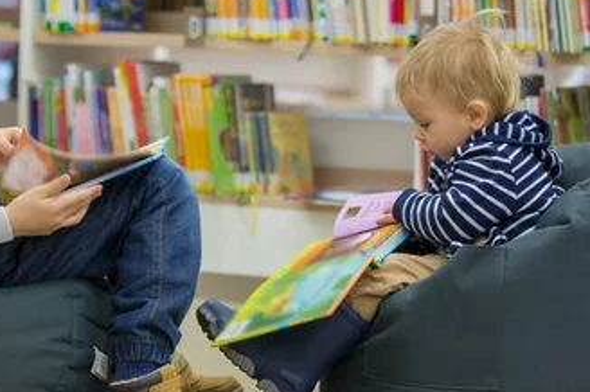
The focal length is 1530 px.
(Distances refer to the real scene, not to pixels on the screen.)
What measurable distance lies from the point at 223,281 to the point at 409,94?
1.92m

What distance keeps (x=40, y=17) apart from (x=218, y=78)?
569 millimetres

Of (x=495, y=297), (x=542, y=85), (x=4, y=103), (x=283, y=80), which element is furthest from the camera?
(x=283, y=80)

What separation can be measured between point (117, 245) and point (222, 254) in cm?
183

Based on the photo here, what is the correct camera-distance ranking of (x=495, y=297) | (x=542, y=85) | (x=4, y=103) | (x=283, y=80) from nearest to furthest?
(x=495, y=297) → (x=542, y=85) → (x=4, y=103) → (x=283, y=80)

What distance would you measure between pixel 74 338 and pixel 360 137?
220 cm

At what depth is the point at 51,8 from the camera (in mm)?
4365

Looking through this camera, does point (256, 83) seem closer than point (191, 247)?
No

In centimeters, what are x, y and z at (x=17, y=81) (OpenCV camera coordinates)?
(-89, -37, 490)

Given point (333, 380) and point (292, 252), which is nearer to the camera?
point (333, 380)

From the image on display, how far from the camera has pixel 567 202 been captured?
2.43 metres

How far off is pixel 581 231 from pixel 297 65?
7003 mm

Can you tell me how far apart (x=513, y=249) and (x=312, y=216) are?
182 centimetres

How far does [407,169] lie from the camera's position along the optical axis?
448 cm

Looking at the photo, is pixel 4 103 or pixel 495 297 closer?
pixel 495 297

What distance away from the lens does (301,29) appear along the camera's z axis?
13.7 feet

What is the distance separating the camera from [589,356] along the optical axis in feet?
7.79

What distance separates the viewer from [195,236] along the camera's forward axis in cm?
239

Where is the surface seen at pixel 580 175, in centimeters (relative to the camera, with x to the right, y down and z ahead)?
(50, -4, 268)

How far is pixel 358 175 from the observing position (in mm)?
4457

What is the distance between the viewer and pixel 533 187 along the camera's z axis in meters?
2.50

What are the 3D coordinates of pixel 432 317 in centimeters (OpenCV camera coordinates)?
(21, 19, 237)

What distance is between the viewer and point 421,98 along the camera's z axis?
2542 millimetres
